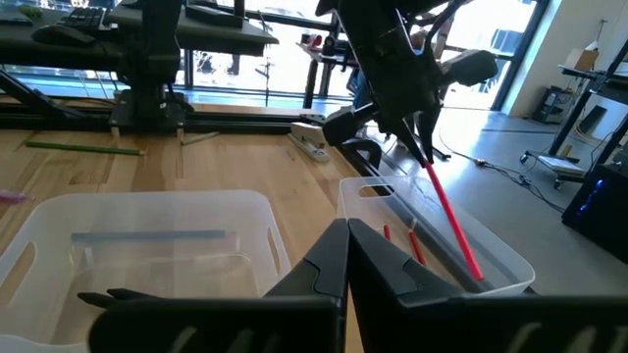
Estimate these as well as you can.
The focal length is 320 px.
Where along the depth axis is the point at (x=495, y=40), counting from the camera? A rough figure will do. Answer in a sentence.
That's 4.62 m.
How far are the point at (x=320, y=145) and the point at (x=401, y=75) from each other? A rough figure will do. Answer in a sentence.
I get 0.31 m.
The point at (x=548, y=55) — depth? A rough figure will do. Tell me briefly.
Depth: 4.69 m.
I want to know how far the point at (x=264, y=146) is from the camera. A rough figure will do. Tell me briefly.
0.63 m or so.
